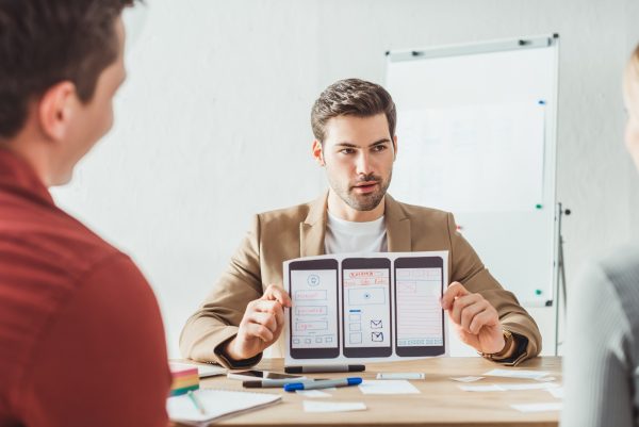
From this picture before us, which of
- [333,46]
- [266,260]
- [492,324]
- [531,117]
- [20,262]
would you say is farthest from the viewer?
[333,46]

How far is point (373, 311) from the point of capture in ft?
5.32

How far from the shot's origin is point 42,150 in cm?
77

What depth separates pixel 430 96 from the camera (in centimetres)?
308

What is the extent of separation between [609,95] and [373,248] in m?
1.63

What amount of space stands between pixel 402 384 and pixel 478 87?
6.02 feet

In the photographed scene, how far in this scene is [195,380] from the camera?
1.40 m

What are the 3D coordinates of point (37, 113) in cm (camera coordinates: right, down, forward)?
(-30, -11, 75)

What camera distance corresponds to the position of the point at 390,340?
1.62 m

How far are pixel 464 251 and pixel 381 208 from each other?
29 centimetres

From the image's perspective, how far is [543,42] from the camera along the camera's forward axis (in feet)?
9.63

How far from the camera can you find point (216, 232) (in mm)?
3697

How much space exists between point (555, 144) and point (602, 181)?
19.5 inches

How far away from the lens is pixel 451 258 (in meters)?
2.18

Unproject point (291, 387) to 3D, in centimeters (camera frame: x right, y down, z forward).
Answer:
(-6, 35, 142)

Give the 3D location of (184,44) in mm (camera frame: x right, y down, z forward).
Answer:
(-711, -894, 3736)

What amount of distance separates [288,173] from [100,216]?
41.2 inches

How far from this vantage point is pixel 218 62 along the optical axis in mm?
3717

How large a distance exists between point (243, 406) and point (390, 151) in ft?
3.81

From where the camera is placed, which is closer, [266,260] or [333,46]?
[266,260]

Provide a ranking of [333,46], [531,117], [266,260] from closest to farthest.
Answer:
[266,260] < [531,117] < [333,46]

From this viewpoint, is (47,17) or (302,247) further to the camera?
(302,247)

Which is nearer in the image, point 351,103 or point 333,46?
point 351,103
